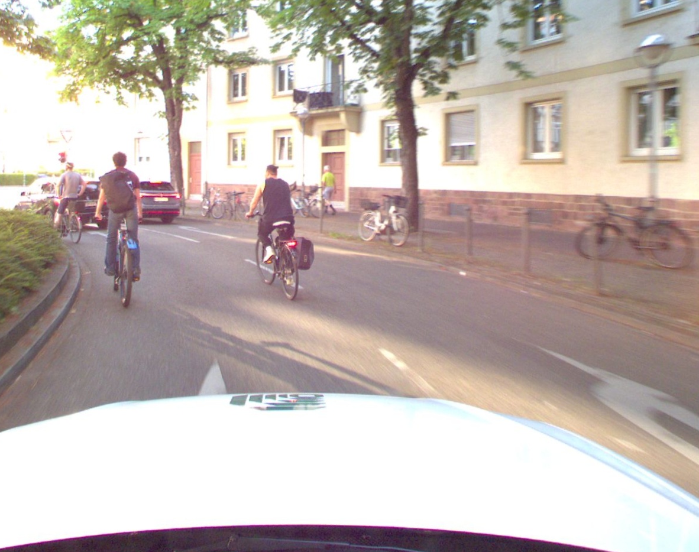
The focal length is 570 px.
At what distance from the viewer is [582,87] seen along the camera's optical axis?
46.8 ft

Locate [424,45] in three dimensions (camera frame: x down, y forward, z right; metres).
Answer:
(-6.17, 15.25, 2.00)

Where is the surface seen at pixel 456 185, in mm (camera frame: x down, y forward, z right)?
(-2819, 18288, 3218)

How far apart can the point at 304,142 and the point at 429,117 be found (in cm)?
438

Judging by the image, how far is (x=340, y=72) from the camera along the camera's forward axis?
74.9 feet

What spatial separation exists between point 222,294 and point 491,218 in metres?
11.4

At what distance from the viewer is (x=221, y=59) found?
26.1 m

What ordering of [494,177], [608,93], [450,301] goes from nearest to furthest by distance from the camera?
[450,301] < [608,93] < [494,177]

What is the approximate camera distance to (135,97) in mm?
29172

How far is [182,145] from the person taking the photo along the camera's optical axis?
28.5m

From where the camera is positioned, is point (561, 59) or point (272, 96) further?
point (272, 96)

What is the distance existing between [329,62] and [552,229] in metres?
11.7

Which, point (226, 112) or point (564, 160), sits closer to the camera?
point (564, 160)

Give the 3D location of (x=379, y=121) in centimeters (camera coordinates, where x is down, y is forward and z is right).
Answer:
(-553, 2057, 104)

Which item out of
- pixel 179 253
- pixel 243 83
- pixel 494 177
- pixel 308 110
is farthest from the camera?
pixel 243 83

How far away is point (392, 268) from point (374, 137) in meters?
11.9

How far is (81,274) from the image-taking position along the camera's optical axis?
8736 mm

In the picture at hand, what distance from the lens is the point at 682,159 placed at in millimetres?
12384

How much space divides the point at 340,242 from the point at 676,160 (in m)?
7.16

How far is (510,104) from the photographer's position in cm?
1624

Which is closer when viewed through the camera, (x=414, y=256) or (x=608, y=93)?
(x=414, y=256)

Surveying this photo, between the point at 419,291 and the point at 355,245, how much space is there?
17.8 feet

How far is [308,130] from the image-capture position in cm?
2301
